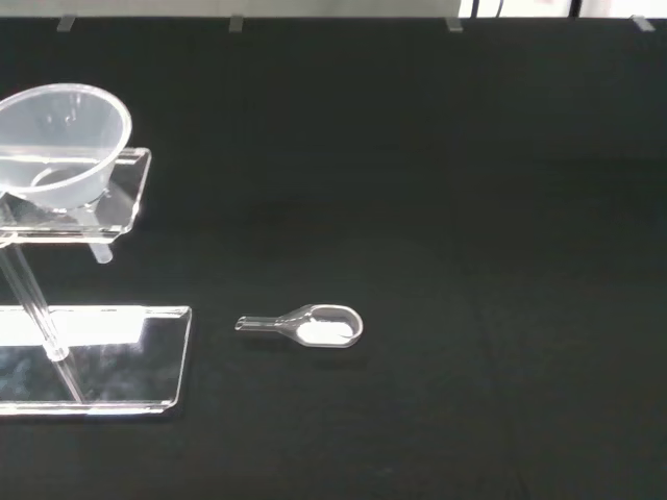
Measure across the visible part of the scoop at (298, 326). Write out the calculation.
Actual span ≈ 10.9 cm
Opposite edges: (236, 326), (363, 326)
Apparent span = 363 − 236 = 127 px
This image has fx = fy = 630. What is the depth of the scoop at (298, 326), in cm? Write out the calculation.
Distance = focal length × actual span ÷ apparent span = 630 × 10.9 ÷ 127 = 54.1 cm
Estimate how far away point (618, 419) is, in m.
0.50
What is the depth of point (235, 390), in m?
0.50
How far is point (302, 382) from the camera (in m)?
0.51
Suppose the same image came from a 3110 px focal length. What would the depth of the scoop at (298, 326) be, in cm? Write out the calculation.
Distance = focal length × actual span ÷ apparent span = 3110 × 10.9 ÷ 127 = 266.9 cm
